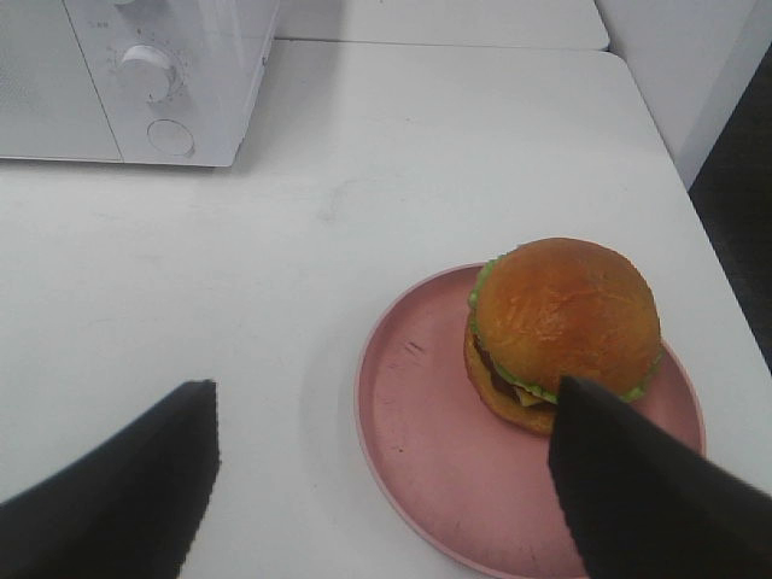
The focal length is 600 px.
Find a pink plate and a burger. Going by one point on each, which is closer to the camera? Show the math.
Pink plate: at (422, 422), depth: about 36.5 cm
Burger: at (566, 329), depth: about 30.9 cm
Comparison: 30.9 < 36.5
Closer: burger
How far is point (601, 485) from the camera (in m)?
0.100
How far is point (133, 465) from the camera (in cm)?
8.4
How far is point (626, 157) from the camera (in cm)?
55.4
